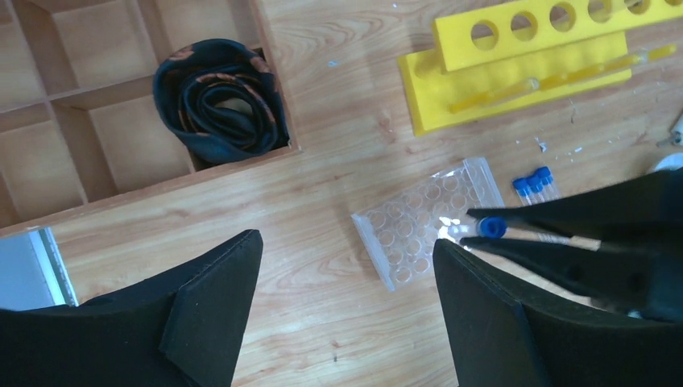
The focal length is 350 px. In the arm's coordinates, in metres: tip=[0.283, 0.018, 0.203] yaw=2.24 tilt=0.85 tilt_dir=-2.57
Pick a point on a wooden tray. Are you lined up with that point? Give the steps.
Wooden tray: at (91, 149)
Going straight down, the gripper lands at: (327, 210)
Gap right in the picture ≈ -0.202 m
Gap up in the picture ≈ 0.051 m
Picture right, in the arm's axes = (cos(yaw), sin(yaw)) = (cos(2.24), sin(2.24)) = (-0.620, 0.784)
Picture up, in the arm's axes = (-sin(yaw), cos(yaw)) = (-0.784, -0.620)
Move = gap right × picture right + gap up × picture up = -0.202 × (-0.620, 0.784) + 0.051 × (-0.784, -0.620) = (0.085, -0.190) m
Goal = tip + move = (0.283, 0.018) + (0.085, -0.190) = (0.368, -0.172) m
Distance to move = √(0.085² + (-0.190)²) = 0.208 m
Lined up (within 0.02 m)? 0.208 ≥ 0.02, so no
